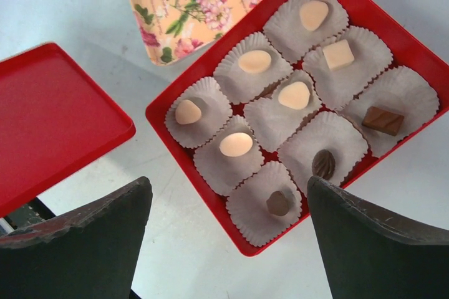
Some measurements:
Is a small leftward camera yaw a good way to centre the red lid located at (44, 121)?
yes
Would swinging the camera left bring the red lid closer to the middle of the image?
yes
